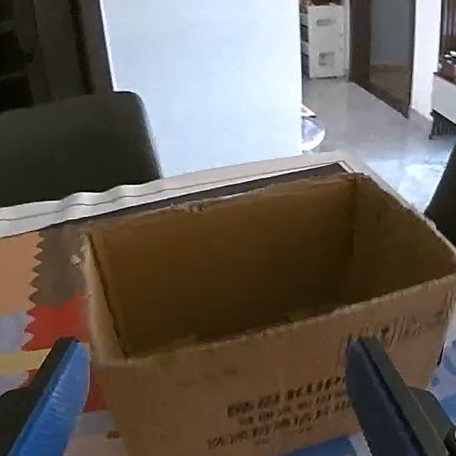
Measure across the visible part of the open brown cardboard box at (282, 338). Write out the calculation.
True size: about 19.9 cm
Edges: (251, 190), (305, 446)
Apparent size = sqrt((305 - 251)^2 + (446 - 190)^2) = 262 px
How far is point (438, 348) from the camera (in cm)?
29.5
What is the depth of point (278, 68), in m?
1.44
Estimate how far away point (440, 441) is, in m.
0.07
